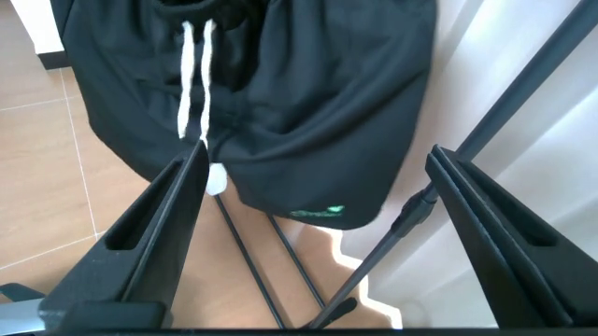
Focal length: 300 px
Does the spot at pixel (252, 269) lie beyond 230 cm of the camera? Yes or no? No
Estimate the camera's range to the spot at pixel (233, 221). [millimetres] ~1220 mm
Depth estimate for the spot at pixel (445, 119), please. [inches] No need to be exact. ~26 in
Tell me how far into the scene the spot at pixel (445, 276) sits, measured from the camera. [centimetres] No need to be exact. ~84 cm
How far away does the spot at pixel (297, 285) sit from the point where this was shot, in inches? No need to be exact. ~44 in
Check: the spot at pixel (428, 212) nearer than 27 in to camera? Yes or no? Yes
